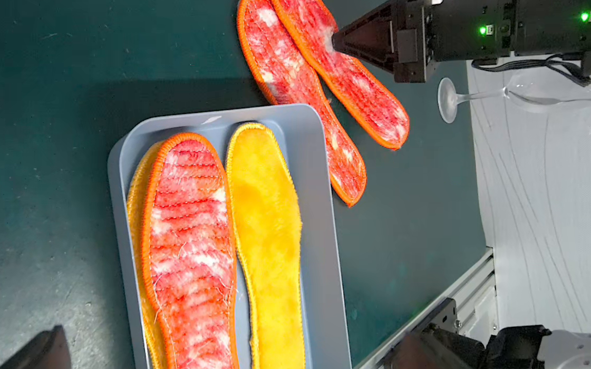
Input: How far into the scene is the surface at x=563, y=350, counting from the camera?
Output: Along the camera's viewing axis, the surface at x=563, y=350 is 43.6 centimeters out.
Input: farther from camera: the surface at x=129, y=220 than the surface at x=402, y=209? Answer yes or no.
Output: No.
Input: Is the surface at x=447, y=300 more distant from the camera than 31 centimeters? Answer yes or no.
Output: Yes.
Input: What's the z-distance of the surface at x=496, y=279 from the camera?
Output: By my estimate, the surface at x=496, y=279 is 77.4 centimeters from the camera.
